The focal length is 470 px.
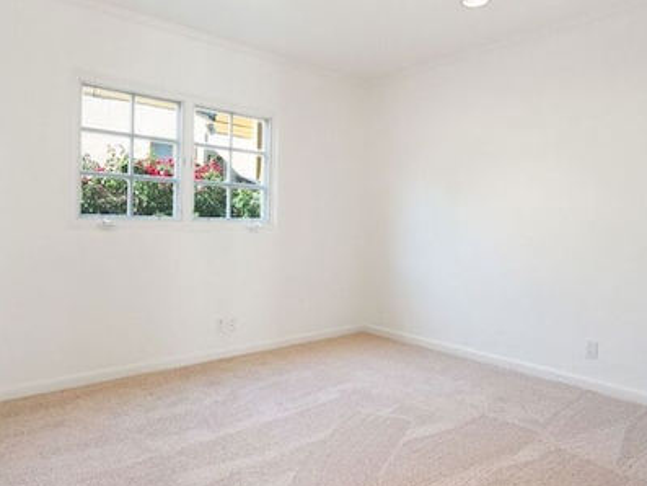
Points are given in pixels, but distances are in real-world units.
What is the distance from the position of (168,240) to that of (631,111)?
337 cm

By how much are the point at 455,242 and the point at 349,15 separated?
2038 millimetres

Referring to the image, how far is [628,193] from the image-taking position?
300cm

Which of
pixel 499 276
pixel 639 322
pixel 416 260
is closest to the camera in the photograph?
pixel 639 322

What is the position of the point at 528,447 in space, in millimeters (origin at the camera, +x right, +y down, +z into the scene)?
(1065, 1053, 2418)

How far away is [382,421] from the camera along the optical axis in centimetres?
275

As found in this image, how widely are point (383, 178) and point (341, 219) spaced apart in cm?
60

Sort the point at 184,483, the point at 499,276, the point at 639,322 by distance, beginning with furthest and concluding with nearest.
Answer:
the point at 499,276
the point at 639,322
the point at 184,483

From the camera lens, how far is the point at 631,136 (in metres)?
2.98

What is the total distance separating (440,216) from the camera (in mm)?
4220

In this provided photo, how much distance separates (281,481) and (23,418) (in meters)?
1.63

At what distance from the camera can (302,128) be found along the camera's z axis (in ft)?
14.5

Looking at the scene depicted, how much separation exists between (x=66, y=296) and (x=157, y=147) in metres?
1.23

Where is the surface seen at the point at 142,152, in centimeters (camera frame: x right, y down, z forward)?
(-133, -68, 358)

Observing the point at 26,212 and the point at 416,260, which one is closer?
the point at 26,212

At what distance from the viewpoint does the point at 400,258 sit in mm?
4603

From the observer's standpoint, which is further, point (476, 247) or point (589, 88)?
point (476, 247)

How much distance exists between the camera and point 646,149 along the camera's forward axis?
9.58 feet

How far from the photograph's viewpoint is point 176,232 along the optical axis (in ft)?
12.1

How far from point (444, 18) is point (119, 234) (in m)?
2.77

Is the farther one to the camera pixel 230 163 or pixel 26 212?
pixel 230 163

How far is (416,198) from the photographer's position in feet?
14.6

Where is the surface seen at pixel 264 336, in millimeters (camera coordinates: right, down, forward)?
(-506, 820, 4236)
